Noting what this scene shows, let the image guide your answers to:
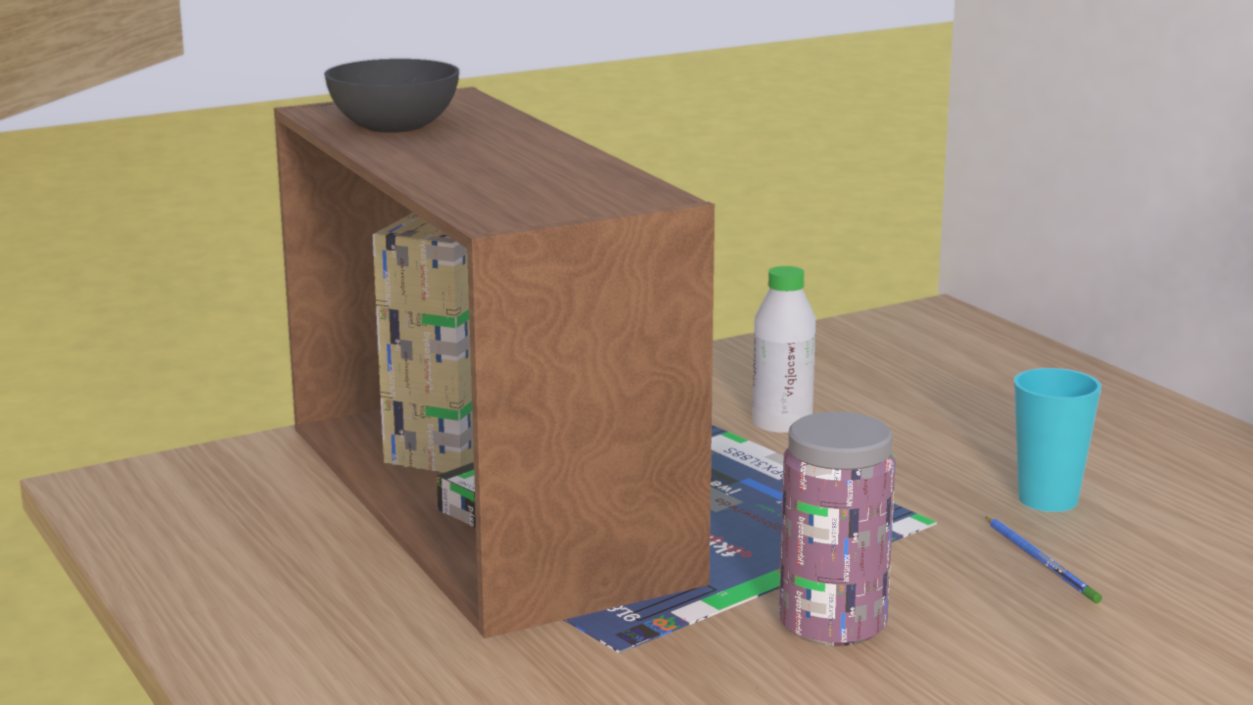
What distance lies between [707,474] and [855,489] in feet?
0.430

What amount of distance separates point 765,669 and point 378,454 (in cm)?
44.1

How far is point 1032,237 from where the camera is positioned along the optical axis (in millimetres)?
1838

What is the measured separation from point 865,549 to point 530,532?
0.221 m

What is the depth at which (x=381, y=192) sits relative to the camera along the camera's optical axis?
62.28 inches

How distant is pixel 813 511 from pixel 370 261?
20.59 inches

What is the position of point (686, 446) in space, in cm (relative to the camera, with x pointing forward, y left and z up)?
(130.5, -4.1, -6.4)

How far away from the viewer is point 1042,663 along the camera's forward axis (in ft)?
4.097

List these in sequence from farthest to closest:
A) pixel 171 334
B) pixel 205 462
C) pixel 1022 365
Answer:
1. pixel 171 334
2. pixel 1022 365
3. pixel 205 462

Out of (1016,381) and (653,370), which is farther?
(1016,381)

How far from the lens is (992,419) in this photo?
5.401 ft

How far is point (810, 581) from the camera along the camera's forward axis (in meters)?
1.254

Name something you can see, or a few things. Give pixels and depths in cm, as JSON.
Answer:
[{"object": "bowl", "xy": [393, 100], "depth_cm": 141.2}, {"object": "box", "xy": [423, 346], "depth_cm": 148.4}]

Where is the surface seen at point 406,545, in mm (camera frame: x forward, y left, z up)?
(1398, 161, -141)

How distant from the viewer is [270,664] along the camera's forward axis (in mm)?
1250

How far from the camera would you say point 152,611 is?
1319 mm

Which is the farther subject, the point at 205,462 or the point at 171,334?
the point at 171,334

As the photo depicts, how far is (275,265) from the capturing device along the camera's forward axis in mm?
4295
